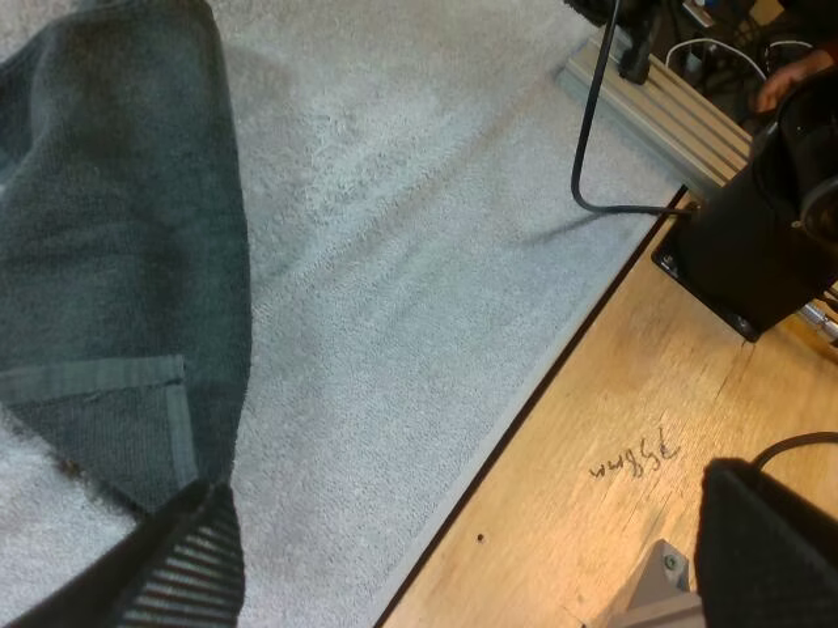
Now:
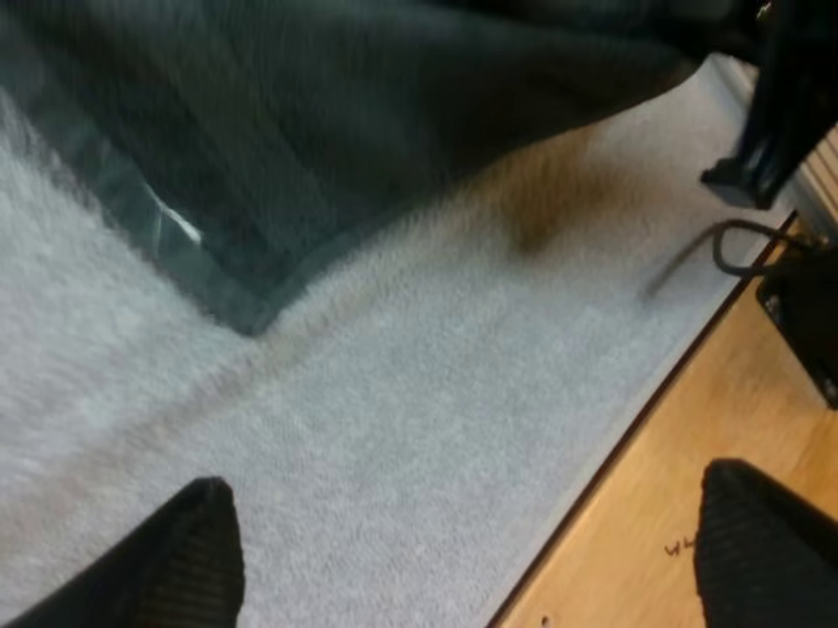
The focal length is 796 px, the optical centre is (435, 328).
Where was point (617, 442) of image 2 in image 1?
[530, 392]
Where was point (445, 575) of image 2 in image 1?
[382, 509]
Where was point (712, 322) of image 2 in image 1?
[611, 286]
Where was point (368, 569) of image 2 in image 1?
[312, 511]
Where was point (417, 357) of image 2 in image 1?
[335, 349]
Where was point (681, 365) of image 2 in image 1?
[584, 324]
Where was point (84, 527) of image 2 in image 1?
[74, 500]
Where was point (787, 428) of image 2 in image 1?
[702, 362]
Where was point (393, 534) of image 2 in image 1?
[331, 482]
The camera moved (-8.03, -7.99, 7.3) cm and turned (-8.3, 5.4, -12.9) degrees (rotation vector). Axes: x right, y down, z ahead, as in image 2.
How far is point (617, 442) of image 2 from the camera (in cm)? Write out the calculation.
Same point in image 1: (530, 392)
Lens distortion: small
Corrected for the turn = (530, 392) rotated by (8.3, -5.4, 12.9) degrees = (451, 288)
Disparity in x = 451 - 617 = -166 px
Pixels from centre = 451 - 435 = 16 px
Depth = (focal length × move right - pixels from centre × move ahead) / disparity = (796 × (-8.03) - 16 × 7.3) / (-166) = (-6391.88 - 116.8) / (-166) = -6508.68 / (-166) = 39.2 cm
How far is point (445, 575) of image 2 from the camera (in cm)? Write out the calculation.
Same point in image 1: (382, 509)
Lens distortion: small
Corrected for the turn = (382, 509) rotated by (8.3, -5.4, 12.9) degrees = (282, 369)
Disparity in y = 369 - 575 = -206 px
Pixels from centre = 369 - 328 = 41 px
Depth = (focal length × move down - pixels from centre × move ahead) / disparity = (796 × (-7.99) - 41 × 7.3) / (-206) = (-6360.04 - 299.3) / (-206) = -6659.34 / (-206) = 32.3 cm
